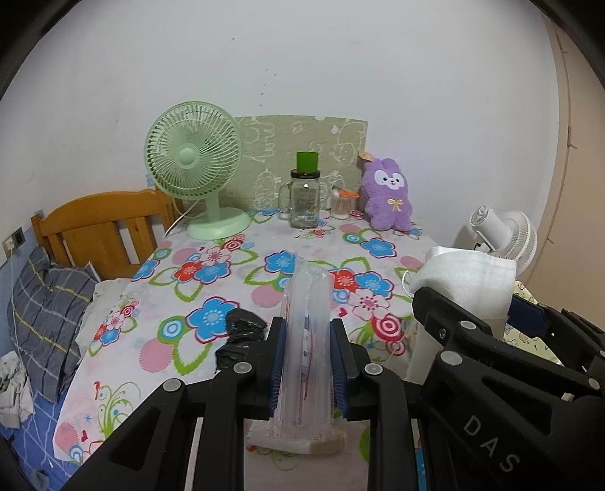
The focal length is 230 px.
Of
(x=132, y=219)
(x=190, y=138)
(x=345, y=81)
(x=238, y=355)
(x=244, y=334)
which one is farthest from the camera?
(x=132, y=219)

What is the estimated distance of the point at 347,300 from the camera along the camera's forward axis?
365 mm

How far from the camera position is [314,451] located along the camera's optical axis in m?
0.17

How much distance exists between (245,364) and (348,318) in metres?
0.27

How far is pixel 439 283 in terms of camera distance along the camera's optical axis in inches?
4.13

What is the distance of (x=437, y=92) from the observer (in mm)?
493

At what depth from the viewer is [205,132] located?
0.36 m

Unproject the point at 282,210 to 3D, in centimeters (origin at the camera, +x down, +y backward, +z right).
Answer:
(-16.1, -68.2, -6.7)

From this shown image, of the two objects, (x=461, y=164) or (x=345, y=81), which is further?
(x=461, y=164)

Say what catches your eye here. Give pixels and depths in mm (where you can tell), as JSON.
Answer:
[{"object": "purple plush bunny", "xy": [387, 198], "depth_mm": 563}, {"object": "grey pillow", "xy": [41, 306]}, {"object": "flowered table", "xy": [212, 272], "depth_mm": 419}, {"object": "crumpled black bag", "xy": [242, 335], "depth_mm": 259}, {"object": "wooden bed headboard", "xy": [98, 226]}, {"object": "clear plastic packet", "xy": [307, 340]}]

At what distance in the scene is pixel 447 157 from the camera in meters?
0.62

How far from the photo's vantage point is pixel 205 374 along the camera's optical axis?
0.24 metres

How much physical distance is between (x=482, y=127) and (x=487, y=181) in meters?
0.22

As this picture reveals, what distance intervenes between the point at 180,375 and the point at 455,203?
932 mm

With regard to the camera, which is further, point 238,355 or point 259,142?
point 259,142

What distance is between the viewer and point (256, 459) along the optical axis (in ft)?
0.54

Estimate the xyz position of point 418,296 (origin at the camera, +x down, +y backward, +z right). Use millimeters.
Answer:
(17, -113, 60)

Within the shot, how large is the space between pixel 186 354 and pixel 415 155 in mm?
773
